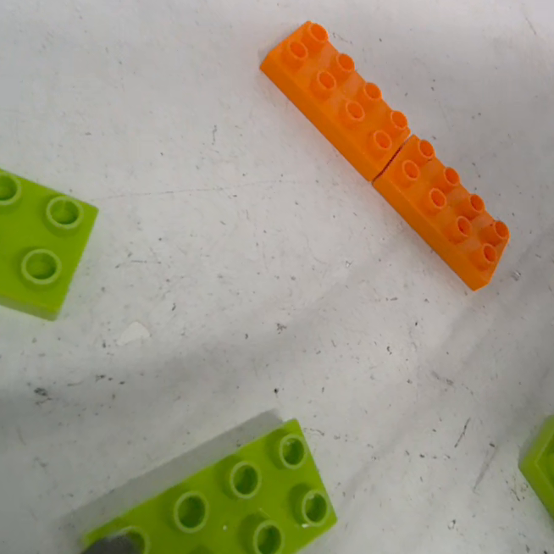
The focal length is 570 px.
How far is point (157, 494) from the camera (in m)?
0.155
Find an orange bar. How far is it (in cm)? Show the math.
Location: (309, 69)
Endpoints: (285, 40), (392, 155)
Apparent size = √((392 − 285)² + (155 − 40)²) = 157 px
True size ≈ 6.1 cm
Depth = focal length × true size ÷ apparent size = 570 × 6.1 ÷ 157 = 22.1 cm
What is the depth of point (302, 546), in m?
0.161
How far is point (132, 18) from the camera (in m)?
0.207
